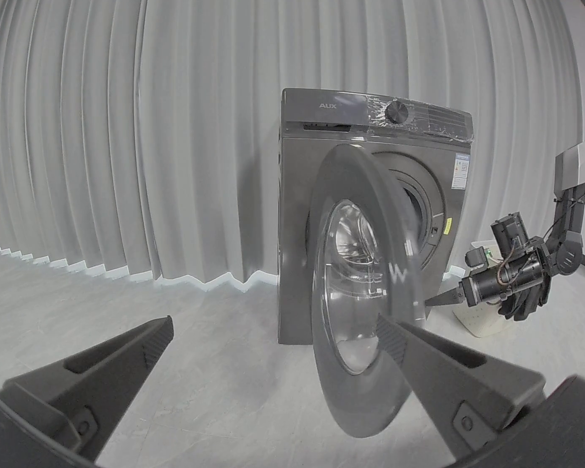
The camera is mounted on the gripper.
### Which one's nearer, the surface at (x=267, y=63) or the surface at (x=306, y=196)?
The surface at (x=306, y=196).

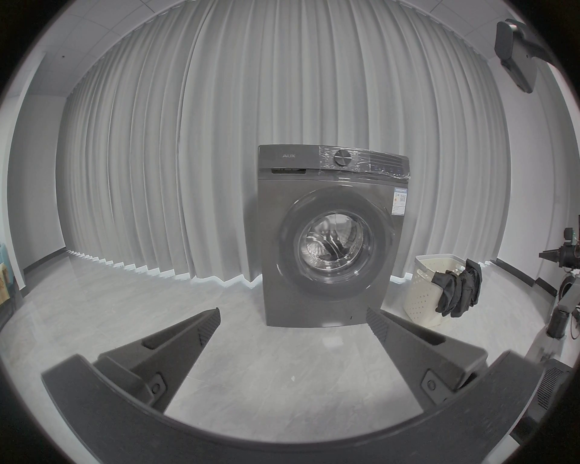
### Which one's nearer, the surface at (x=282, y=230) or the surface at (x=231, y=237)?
The surface at (x=282, y=230).

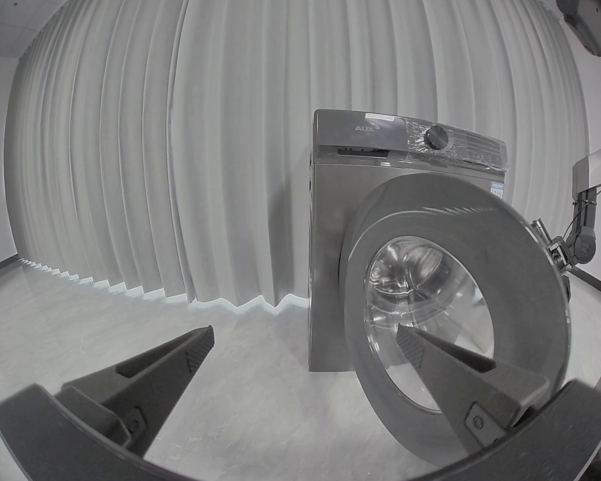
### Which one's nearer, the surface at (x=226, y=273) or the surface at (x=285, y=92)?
The surface at (x=285, y=92).

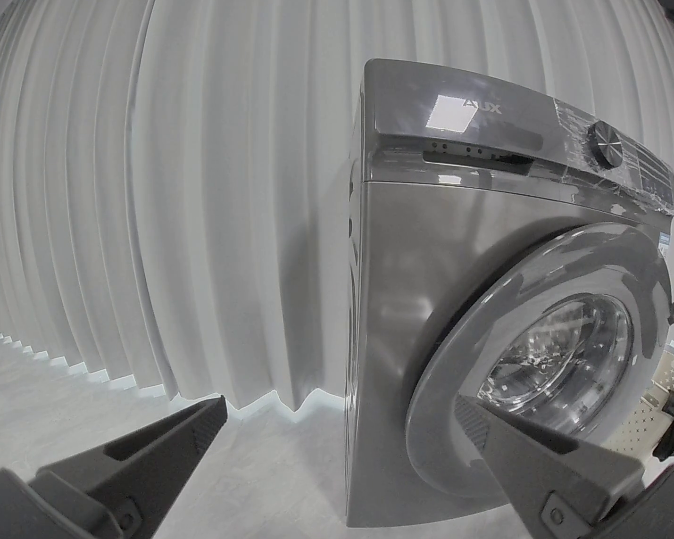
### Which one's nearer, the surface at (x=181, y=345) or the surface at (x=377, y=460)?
The surface at (x=377, y=460).

